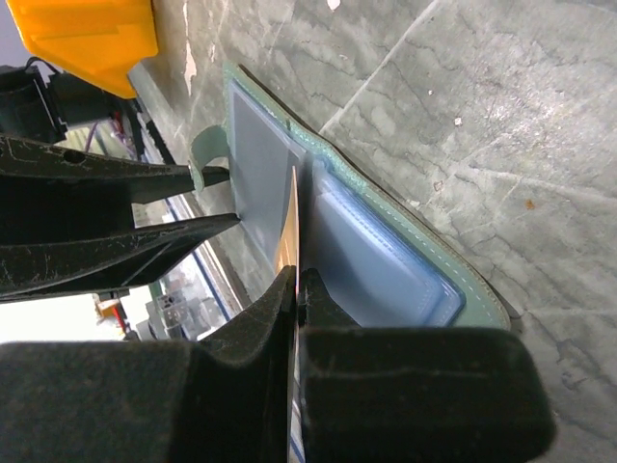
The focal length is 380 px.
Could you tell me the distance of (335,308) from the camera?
104 mm

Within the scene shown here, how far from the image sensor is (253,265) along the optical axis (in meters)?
0.258

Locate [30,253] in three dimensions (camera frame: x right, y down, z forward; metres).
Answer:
(-0.129, 0.011, 0.170)

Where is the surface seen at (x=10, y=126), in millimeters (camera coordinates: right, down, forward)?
(-334, -111, 409)

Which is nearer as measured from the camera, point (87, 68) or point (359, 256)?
point (359, 256)

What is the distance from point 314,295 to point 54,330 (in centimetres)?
324.4

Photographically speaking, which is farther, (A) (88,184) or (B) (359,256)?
(A) (88,184)

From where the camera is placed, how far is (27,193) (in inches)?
7.33

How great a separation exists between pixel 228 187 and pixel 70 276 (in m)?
0.104

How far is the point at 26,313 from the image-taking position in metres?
2.705

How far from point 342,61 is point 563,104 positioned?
66mm

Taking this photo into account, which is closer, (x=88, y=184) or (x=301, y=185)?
(x=301, y=185)

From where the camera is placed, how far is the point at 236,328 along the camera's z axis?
0.293 feet

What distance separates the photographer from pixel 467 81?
0.085 meters

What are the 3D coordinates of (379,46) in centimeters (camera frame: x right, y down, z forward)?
(1.7, -4.9, 10.2)

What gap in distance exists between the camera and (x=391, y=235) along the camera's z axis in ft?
0.376

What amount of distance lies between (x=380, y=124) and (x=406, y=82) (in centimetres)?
1.6

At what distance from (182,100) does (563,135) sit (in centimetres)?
25.3

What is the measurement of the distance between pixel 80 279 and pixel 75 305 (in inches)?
122.02

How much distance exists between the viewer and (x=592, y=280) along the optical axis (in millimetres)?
76

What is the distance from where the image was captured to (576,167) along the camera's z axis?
7.2 cm

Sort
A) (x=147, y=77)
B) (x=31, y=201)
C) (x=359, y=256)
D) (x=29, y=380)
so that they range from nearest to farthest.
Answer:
(x=29, y=380) < (x=359, y=256) < (x=31, y=201) < (x=147, y=77)

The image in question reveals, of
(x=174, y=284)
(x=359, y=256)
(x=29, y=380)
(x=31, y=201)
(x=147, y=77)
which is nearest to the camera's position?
(x=29, y=380)
